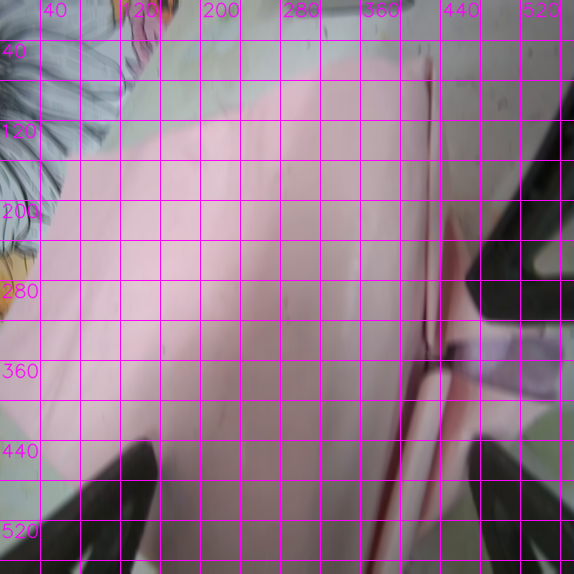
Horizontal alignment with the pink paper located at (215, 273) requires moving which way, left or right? left
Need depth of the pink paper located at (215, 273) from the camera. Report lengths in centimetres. around 11.8 centimetres
